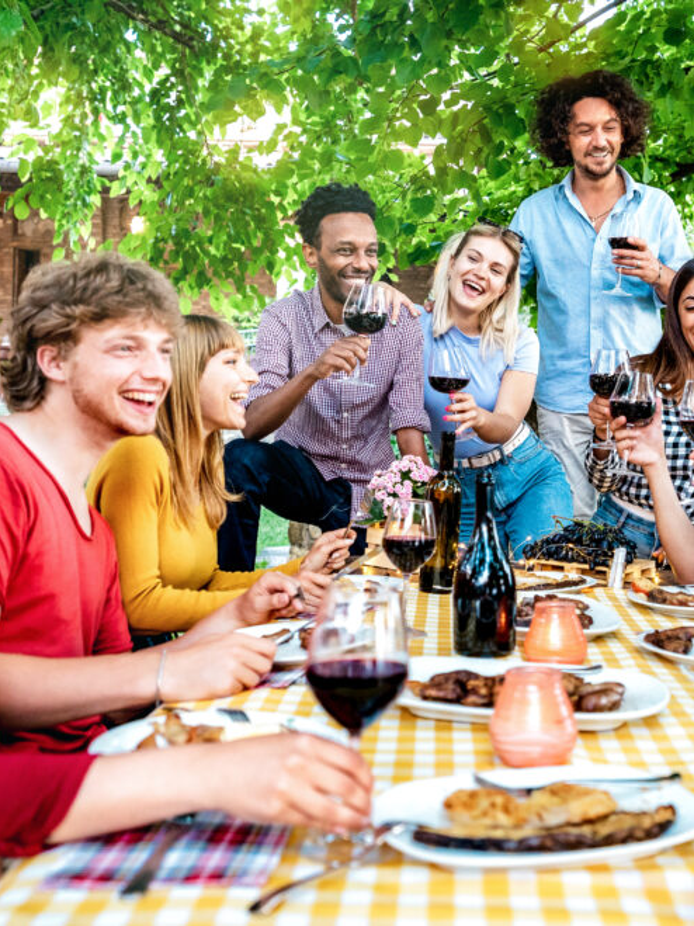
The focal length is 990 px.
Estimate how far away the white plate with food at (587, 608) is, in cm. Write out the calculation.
Edges: (516, 614), (621, 618)
Physical size ~ 22.6 cm
Size in the image = sqrt((621 - 516)**2 + (618 - 614)**2) = 105 px
Depth = focal length * physical size / size in the image = 990 * 22.6 / 105 = 213.1 cm
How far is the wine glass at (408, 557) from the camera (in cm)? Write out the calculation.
Edges: (410, 497), (410, 639)
Physical size ~ 31.0 cm
Size in the image = 639 - 497 = 142 px
Depth = focal length * physical size / size in the image = 990 * 31.0 / 142 = 216.1 cm
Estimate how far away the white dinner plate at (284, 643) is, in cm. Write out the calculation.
Edges: (237, 631), (310, 626)
Physical size ~ 13.0 cm
Size in the image = sqrt((310 - 237)**2 + (631 - 626)**2) = 73 px
Depth = focal length * physical size / size in the image = 990 * 13.0 / 73 = 176.3 cm
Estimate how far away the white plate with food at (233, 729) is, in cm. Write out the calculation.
Edges: (90, 744), (346, 733)
Physical size ~ 31.4 cm
Size in the image = sqrt((346 - 90)**2 + (744 - 733)**2) = 256 px
Depth = focal length * physical size / size in the image = 990 * 31.4 / 256 = 121.4 cm
